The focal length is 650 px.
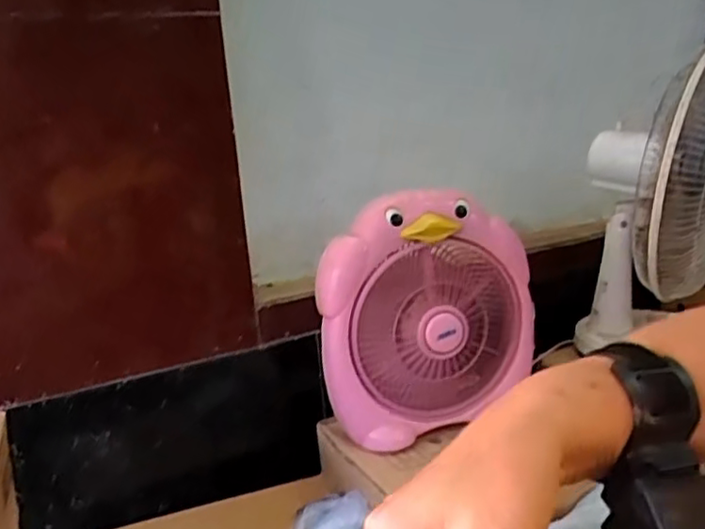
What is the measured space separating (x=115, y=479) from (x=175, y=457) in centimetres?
8.9

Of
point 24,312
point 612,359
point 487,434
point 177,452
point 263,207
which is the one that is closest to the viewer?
point 487,434

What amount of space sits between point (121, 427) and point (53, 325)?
0.181 m

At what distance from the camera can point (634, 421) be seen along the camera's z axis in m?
0.288

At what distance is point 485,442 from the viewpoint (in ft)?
0.897

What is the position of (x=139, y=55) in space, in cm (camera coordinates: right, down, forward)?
(-31.1, -30.6, 94.7)

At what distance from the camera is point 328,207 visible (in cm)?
108.3

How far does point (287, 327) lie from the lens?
101.0 cm

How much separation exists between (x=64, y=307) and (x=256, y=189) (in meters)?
0.357

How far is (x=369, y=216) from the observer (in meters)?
0.864

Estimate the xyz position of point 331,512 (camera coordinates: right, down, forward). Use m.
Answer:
(-0.026, 0.313, 0.818)

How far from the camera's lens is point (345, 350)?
2.931 ft

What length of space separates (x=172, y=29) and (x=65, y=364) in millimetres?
489

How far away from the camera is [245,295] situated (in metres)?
0.985

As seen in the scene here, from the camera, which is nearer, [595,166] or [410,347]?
[410,347]

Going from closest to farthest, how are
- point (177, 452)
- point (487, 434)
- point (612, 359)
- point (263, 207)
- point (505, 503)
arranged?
point (505, 503) < point (487, 434) < point (612, 359) < point (177, 452) < point (263, 207)

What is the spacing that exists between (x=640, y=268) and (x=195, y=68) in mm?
705

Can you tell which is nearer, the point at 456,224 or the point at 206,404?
the point at 456,224

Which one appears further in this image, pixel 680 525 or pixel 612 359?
pixel 612 359

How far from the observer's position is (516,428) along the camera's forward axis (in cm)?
27.3

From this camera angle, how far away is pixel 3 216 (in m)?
0.833

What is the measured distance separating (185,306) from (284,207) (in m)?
0.258

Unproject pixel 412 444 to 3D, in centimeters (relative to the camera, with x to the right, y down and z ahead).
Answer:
(8.4, 25.2, 90.4)
